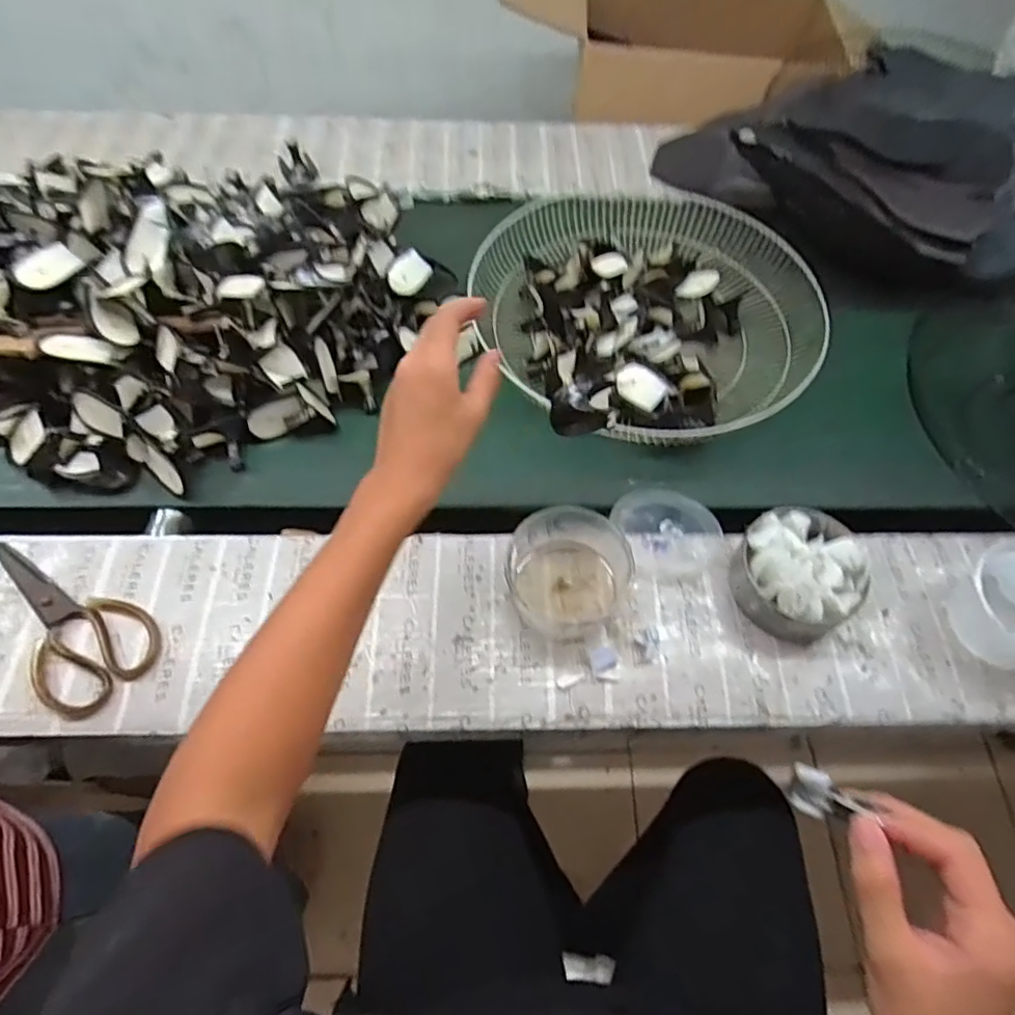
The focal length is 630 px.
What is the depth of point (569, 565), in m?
0.572
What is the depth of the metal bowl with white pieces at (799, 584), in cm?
60.5
